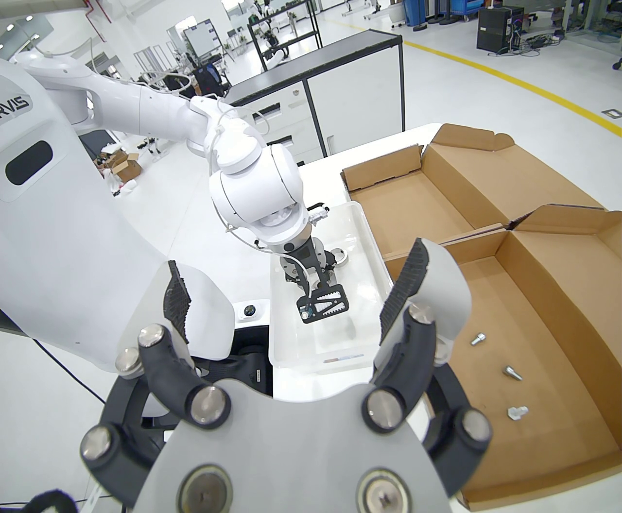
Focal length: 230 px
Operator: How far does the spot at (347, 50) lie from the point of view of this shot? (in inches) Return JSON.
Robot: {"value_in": 33.1}
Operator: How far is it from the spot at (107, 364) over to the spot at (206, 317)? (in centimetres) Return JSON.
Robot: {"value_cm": 16.5}
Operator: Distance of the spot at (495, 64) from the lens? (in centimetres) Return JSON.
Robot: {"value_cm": 239.0}
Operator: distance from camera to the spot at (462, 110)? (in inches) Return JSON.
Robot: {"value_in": 80.5}
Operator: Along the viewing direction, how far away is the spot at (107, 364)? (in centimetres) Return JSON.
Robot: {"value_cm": 36.2}
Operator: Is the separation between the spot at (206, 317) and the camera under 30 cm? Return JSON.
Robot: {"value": false}
